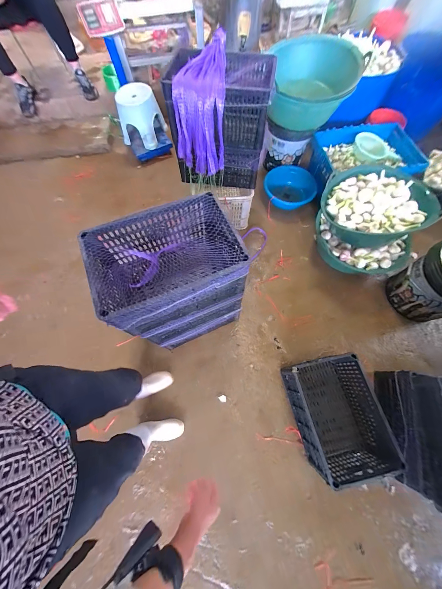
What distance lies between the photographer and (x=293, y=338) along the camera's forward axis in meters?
1.19

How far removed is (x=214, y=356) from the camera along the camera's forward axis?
1.14m

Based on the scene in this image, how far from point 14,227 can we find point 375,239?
2265 mm

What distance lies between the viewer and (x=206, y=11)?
1.65 metres

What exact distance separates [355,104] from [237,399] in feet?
6.98

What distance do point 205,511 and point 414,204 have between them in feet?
4.67

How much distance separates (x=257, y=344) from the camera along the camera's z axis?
115.2 centimetres

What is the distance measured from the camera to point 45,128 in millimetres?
1839

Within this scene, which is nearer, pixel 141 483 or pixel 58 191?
pixel 141 483

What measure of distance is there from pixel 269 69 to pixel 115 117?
1.55 metres

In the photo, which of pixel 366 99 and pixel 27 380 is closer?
pixel 27 380

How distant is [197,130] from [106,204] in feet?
3.80

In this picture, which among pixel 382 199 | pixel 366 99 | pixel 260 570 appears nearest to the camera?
pixel 260 570

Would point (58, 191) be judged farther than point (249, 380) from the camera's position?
Yes

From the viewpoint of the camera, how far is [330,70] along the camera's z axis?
1.17 m

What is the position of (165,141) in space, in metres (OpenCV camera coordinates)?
(-0.444, -1.214, 1.648)

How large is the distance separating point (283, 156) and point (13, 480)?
1856 millimetres

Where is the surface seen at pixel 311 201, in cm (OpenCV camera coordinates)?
(61.7, -63.4, 141.0)

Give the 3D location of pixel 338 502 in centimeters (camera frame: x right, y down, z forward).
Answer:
(52.1, 92.0, 91.9)

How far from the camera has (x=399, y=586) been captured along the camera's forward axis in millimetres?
826

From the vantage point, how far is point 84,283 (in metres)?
1.34

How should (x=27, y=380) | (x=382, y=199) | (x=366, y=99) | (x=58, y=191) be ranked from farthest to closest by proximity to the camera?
(x=58, y=191) > (x=366, y=99) > (x=382, y=199) > (x=27, y=380)

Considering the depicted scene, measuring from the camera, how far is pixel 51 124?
6.019 ft
